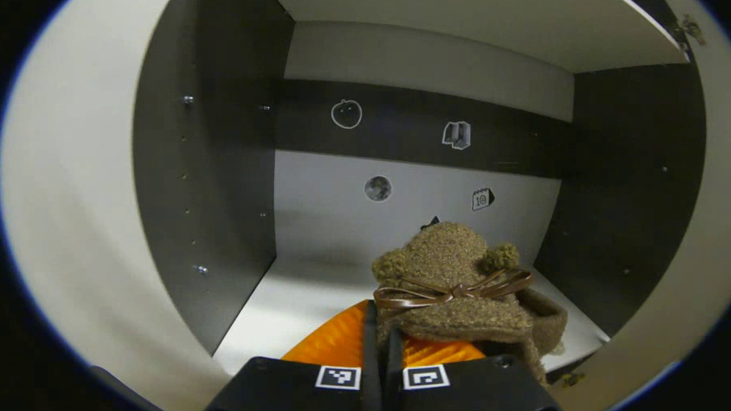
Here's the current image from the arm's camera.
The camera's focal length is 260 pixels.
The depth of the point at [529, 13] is 15.6 cm.
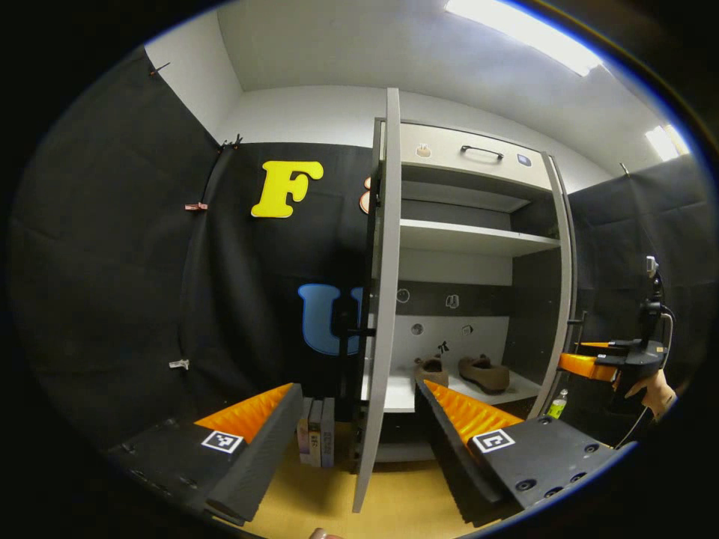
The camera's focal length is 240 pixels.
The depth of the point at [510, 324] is 68.4 cm.
